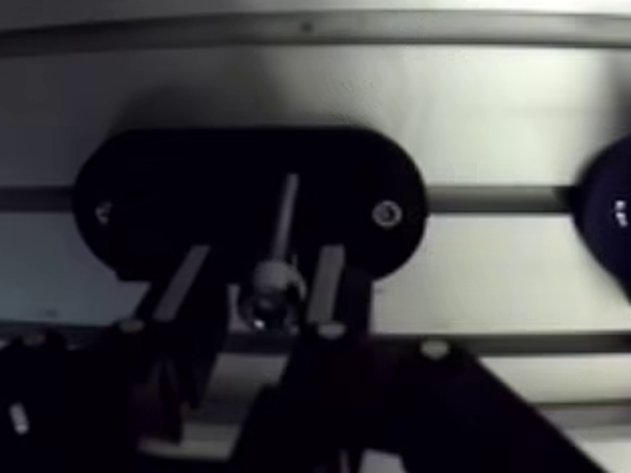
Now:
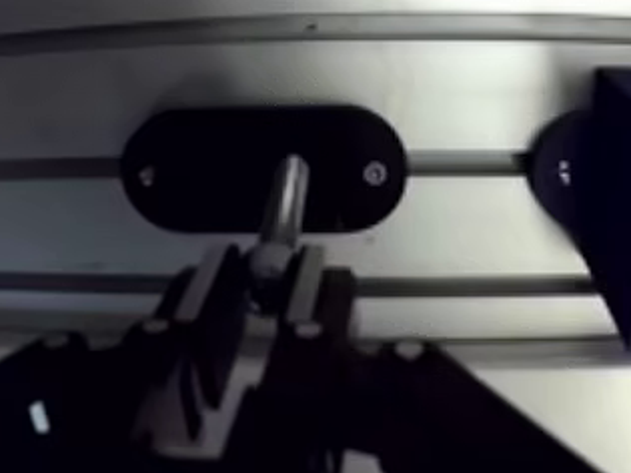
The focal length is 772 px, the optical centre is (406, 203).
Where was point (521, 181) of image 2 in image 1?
[566, 221]
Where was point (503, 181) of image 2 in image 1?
[544, 221]
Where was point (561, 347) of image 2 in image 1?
[605, 413]
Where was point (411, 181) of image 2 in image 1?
[431, 221]
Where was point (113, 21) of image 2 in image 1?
[64, 20]
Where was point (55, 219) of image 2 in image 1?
[4, 257]
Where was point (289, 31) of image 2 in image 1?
[281, 32]
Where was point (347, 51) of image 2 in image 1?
[353, 58]
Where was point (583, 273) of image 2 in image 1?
out of view
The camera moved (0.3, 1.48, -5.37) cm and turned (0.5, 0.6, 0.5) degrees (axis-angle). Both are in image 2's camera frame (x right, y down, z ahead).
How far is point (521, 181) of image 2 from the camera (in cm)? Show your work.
Same point in image 1: (566, 221)
Lens distortion: small
Without the rotation = (566, 221) rotated by (-0.5, -0.6, -0.5) degrees = (558, 226)
Parallax in y = 226 − 181 = 45 px
Pixels from centre = 226 − 203 = 23 px
Depth = (focal length × move down − pixels from centre × move ahead) ÷ parallax = (772 × 1.48 − 23 × (-5.37)) ÷ 45 = (1142.56 − (-123.51)) ÷ 45 = 1266.07 ÷ 45 = 28.1 cm
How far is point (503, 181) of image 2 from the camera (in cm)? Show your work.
Same point in image 1: (544, 221)
Lens distortion: small
Without the rotation = (544, 221) rotated by (-0.5, -0.6, -0.5) degrees = (536, 227)
Parallax in y = 227 − 181 = 46 px
Pixels from centre = 227 − 203 = 24 px
Depth = (focal length × move down − pixels from centre × move ahead) ÷ parallax = (772 × 1.48 − 24 × (-5.37)) ÷ 46 = (1142.56 − (-128.88)) ÷ 46 = 1271.44 ÷ 46 = 27.6 cm
